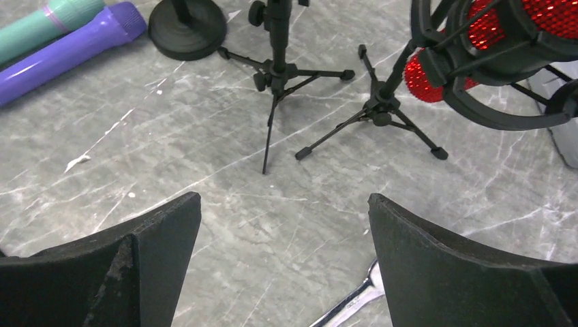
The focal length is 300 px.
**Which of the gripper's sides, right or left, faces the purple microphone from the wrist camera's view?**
left

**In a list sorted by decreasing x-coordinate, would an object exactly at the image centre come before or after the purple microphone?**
before

